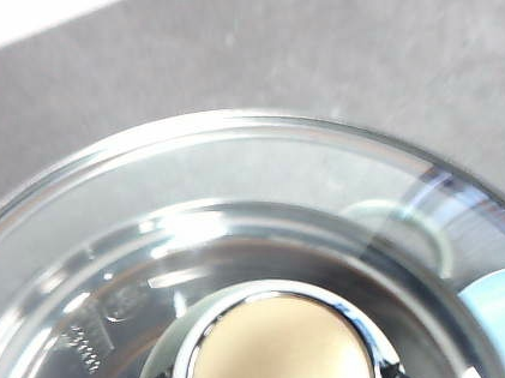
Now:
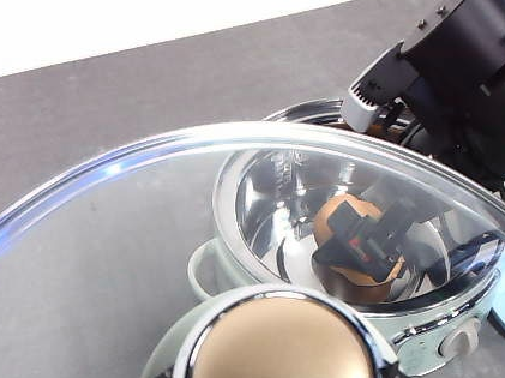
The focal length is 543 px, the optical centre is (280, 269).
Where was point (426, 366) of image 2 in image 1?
out of view
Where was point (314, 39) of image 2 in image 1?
[107, 57]
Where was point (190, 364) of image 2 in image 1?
moved
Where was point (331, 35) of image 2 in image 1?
[131, 47]
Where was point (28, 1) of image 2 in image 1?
out of view
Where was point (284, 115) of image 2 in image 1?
[68, 272]
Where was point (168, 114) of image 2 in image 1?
out of view
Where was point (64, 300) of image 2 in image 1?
out of view
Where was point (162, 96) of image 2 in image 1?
out of view
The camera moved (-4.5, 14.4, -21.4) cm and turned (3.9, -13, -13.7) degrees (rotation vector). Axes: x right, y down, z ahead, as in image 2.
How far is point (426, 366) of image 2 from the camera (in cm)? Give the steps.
Same point in image 1: out of view, so can't triangulate
Depth ≈ 42.8 cm
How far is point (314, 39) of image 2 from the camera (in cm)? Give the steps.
Same point in image 1: (107, 57)
Lens distortion: small
Without the rotation = (107, 57) rotated by (-3.9, 13, 13.7) degrees = (284, 86)
Shift in y = 86 - 39 = 47 px
Pixels from centre = 86 - 269 = -183 px
Depth = (focal length × move down - pixels from centre × move ahead) / shift = (543 × 14.4 - (-183) × (-21.4)) / 47 = (7819.2 - 3916.2) / 47 = 3903 / 47 = 83.0 cm
